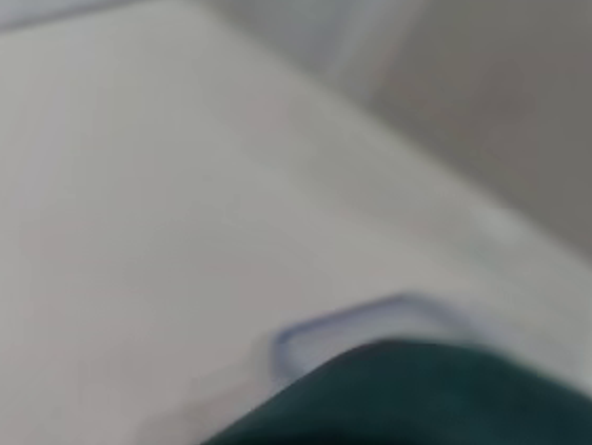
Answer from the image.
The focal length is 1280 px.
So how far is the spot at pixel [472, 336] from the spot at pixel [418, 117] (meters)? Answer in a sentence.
The vector from the spot at pixel [472, 336] to the spot at pixel [418, 117] has a length of 1.108 m.
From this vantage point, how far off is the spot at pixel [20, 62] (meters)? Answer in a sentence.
The camera's distance to the spot at pixel [20, 62] comes out to 0.682 m.
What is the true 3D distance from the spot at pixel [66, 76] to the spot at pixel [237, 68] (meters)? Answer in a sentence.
Measured in 3D, the distance from the spot at pixel [66, 76] to the spot at pixel [237, 68] is 0.169 m.
